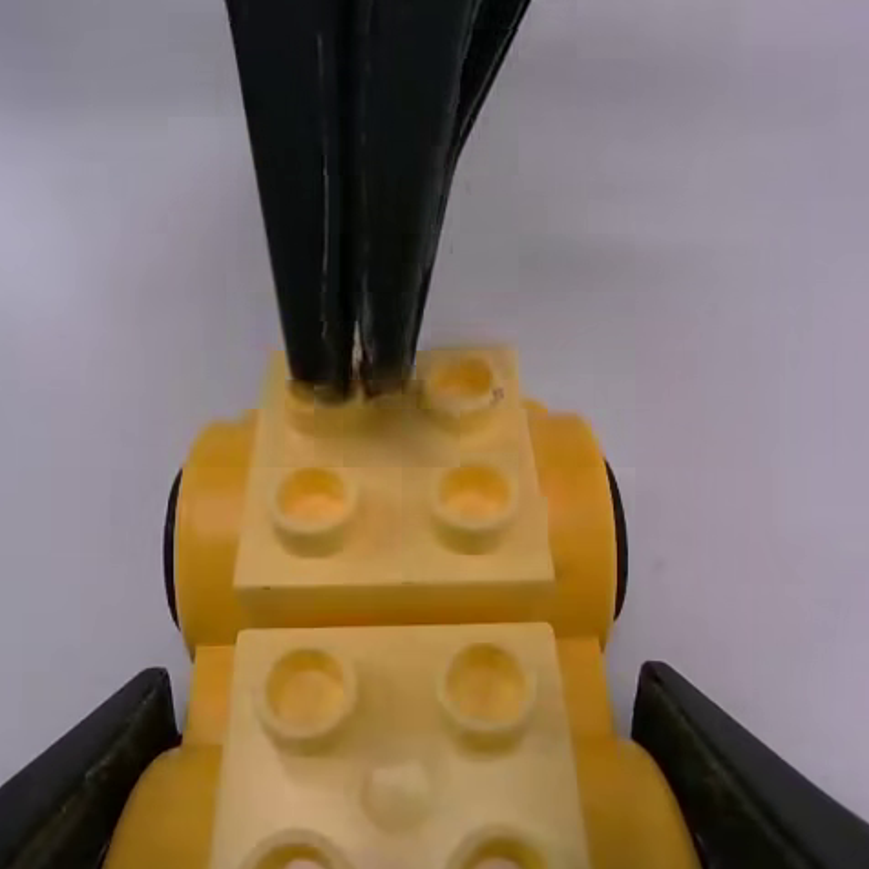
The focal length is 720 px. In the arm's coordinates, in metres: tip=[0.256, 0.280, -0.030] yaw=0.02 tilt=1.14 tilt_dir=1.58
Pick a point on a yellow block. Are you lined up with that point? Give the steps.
Yellow block: pixel (398, 749)
Going straight down, the gripper lands at: (409, 709)
Gap right in the image ≈ -0.001 m
Gap up in the image ≈ -0.013 m
Image right, in the arm's axes = (cos(yaw), sin(yaw)) = (cos(0.02), sin(0.02)) = (1.000, 0.020)
Image up, in the arm's axes = (-sin(yaw), cos(yaw)) = (-0.020, 1.000)
Move = gap right × image right + gap up × image up = -0.001 × (1.000, 0.020) + (-0.013) × (-0.020, 1.000) = (-0.001, -0.013) m
New position = tip + move = (0.256, 0.280) + (-0.001, -0.013) = (0.255, 0.267) m
Distance to move = √((-0.001)² + (-0.013)²) = 0.013 m
Lined up (within 0.02 m)? 0.013 < 0.02, so yes
